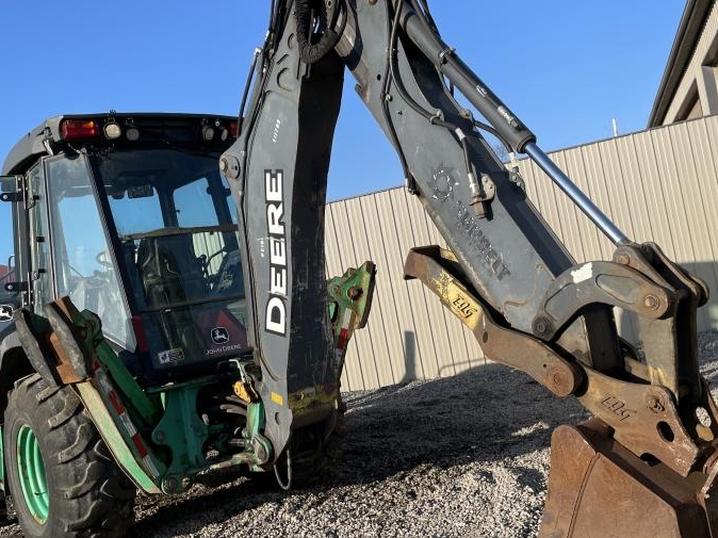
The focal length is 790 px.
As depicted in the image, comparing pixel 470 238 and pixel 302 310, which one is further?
pixel 302 310

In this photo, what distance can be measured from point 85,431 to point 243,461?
0.87 metres

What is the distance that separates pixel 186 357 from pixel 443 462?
6.45ft

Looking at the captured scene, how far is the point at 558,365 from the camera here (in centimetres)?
269

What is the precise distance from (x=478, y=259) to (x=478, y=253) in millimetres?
25

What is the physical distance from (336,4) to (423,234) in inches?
304

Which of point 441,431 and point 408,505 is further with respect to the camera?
point 441,431

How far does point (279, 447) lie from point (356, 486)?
1.05m

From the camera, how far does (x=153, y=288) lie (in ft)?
15.5

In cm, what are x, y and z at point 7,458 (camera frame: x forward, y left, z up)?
(495, 218, -118)

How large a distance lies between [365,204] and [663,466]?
9.19 meters

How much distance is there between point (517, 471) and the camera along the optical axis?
4.92m

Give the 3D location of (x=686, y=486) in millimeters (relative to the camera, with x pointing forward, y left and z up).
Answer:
(2557, -1078, -715)

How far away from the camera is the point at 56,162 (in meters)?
4.94

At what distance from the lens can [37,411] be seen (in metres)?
4.54

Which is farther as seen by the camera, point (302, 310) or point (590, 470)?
point (302, 310)

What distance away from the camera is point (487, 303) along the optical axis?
10.0ft

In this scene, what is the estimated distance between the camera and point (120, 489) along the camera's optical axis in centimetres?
440

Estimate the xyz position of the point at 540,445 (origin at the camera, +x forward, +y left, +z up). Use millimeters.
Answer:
(5580, -1297, -1262)

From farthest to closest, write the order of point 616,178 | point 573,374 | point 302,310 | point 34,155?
1. point 616,178
2. point 34,155
3. point 302,310
4. point 573,374

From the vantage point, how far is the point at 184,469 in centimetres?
441

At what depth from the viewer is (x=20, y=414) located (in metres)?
4.75

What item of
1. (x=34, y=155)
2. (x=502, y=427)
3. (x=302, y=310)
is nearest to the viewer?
(x=302, y=310)
